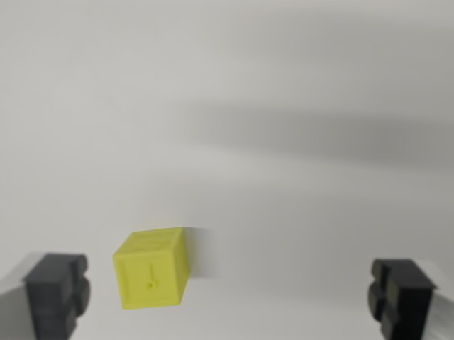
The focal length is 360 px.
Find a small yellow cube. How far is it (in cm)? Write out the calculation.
Pixel: (150, 261)
Edge pixels: (147, 231), (155, 306)
Size in the image = sqrt((155 - 147)^2 + (306 - 231)^2) = 75 px
Physical size: about 7.1 cm
Depth = focal length * physical size / size in the image = 360 * 7.1 / 75 = 34.1 cm
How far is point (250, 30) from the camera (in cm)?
32.6
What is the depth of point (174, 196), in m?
0.359
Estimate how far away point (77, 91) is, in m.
0.339
